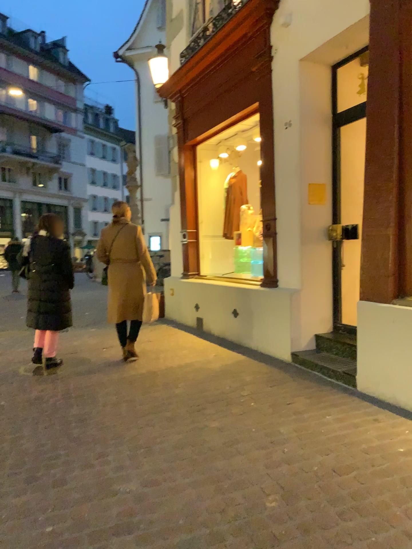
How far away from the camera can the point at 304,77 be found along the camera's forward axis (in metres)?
4.32

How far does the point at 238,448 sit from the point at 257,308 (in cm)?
240

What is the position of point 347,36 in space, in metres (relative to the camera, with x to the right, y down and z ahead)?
(1.23, -2.00, 3.93)

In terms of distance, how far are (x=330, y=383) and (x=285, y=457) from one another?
129 cm

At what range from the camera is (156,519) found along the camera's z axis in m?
2.03

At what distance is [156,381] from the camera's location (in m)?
4.00

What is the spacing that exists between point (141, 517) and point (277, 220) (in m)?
3.38

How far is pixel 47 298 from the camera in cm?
468

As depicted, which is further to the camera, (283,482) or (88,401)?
(88,401)

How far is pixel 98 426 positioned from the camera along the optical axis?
3.09 m

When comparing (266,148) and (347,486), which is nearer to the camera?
(347,486)

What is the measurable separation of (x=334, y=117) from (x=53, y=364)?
383 cm

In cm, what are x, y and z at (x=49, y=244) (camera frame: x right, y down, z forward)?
(-159, -24, 464)

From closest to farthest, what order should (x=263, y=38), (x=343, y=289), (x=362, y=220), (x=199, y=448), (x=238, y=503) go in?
(x=238, y=503)
(x=199, y=448)
(x=362, y=220)
(x=343, y=289)
(x=263, y=38)

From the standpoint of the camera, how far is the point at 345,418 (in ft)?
9.79

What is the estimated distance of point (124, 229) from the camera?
4.80m

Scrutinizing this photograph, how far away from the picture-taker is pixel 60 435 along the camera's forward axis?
118 inches

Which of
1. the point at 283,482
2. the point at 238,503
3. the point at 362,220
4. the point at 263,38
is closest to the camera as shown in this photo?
the point at 238,503

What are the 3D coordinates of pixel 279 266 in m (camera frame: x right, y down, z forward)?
(0.78, -0.03, 4.82)

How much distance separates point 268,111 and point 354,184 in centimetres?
121

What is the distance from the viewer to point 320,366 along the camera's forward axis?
405cm

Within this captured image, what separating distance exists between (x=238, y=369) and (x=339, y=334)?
1.07m

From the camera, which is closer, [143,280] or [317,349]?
[317,349]
